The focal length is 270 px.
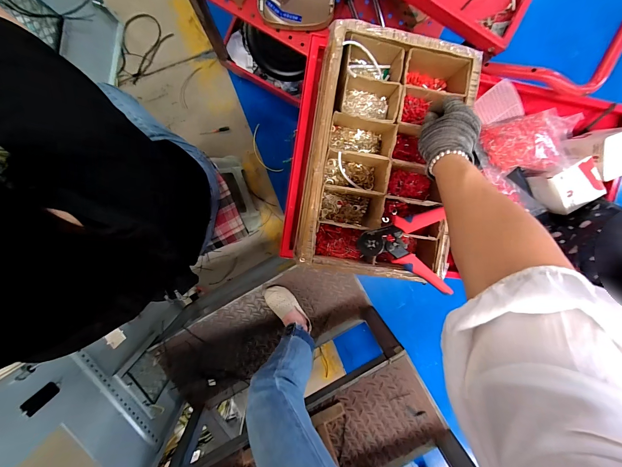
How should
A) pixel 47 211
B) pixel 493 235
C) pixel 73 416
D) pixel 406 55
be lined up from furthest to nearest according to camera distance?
pixel 73 416, pixel 406 55, pixel 47 211, pixel 493 235

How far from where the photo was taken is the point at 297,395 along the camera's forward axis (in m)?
0.584

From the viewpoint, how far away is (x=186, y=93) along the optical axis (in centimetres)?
129.9

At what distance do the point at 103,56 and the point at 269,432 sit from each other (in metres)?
1.480

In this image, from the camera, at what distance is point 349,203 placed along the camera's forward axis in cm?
51.2

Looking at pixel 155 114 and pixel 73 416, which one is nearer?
pixel 73 416

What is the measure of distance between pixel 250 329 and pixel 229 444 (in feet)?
1.109

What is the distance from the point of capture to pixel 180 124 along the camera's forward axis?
51.19 inches

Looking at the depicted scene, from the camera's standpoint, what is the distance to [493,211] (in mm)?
263

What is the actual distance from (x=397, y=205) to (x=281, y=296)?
592 mm

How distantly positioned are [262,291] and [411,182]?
66.4 centimetres

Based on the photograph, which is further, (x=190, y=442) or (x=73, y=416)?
(x=190, y=442)

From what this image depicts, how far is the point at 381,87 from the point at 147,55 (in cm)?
131.0

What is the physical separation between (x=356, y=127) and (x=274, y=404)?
544mm

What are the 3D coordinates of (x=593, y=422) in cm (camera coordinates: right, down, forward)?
(13.8, 9.2, 13.3)

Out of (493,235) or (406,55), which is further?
(406,55)

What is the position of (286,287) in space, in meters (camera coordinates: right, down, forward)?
(-0.090, 0.196, 0.984)

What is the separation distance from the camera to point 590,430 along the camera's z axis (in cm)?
13.1

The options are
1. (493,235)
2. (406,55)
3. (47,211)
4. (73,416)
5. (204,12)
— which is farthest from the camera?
(204,12)

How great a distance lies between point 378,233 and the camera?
448mm

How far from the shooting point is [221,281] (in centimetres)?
139.6

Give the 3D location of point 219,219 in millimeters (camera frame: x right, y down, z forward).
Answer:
(-302, -45, 903)

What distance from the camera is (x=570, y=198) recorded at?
1.699 feet
